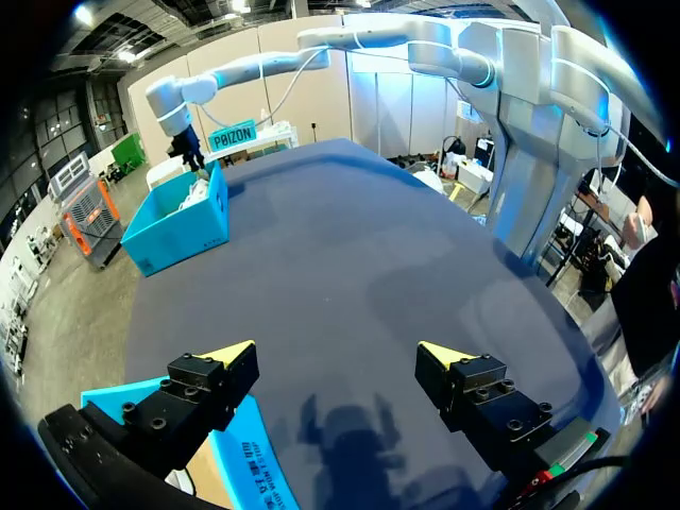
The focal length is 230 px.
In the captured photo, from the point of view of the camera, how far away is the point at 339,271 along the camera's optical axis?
452 millimetres

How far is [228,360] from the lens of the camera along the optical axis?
8.5 centimetres

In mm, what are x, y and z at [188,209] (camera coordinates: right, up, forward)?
(-356, 120, 440)

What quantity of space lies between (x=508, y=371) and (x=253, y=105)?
8.473ft

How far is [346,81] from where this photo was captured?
1.714 meters

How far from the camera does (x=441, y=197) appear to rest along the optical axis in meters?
0.628

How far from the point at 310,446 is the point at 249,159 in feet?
7.113

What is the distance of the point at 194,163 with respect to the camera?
57.6 cm

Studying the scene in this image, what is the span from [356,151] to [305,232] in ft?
2.022

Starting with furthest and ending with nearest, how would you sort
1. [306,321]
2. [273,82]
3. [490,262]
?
[273,82] → [490,262] → [306,321]

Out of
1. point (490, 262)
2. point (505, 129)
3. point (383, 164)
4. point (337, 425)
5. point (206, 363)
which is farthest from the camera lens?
point (383, 164)

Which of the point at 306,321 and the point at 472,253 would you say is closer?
the point at 306,321

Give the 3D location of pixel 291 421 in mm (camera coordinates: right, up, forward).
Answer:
(-67, -231, 257)

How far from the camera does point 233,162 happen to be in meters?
1.635

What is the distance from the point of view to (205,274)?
1.552 feet

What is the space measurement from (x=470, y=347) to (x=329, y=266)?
314 mm

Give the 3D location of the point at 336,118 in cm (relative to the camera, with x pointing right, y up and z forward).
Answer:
(-2.0, 147.0, 199.8)

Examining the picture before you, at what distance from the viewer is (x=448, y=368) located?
7.7 centimetres

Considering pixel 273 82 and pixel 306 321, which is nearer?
pixel 306 321

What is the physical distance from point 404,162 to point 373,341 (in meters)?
2.789

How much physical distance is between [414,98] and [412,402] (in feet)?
9.445

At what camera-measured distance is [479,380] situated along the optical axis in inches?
2.43

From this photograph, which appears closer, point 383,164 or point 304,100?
point 383,164
